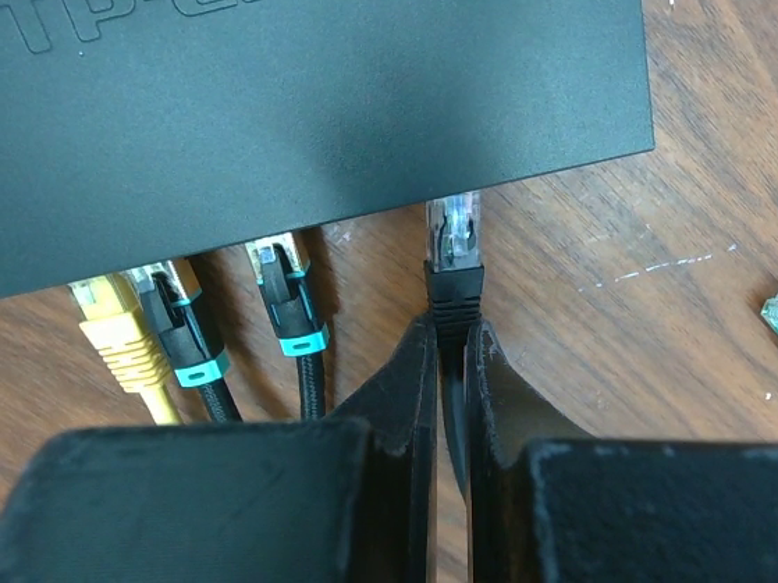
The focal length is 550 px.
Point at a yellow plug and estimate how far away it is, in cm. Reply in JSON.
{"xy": [116, 329], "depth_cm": 12.9}
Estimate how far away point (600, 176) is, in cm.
14.0
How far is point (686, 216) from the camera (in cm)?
14.5
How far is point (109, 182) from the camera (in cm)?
11.0
